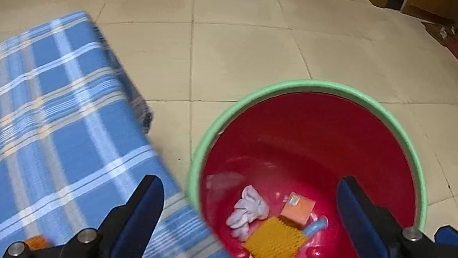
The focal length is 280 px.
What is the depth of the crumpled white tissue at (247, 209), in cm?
45.4
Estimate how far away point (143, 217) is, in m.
0.09
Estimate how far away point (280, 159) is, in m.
0.42
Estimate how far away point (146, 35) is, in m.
1.16
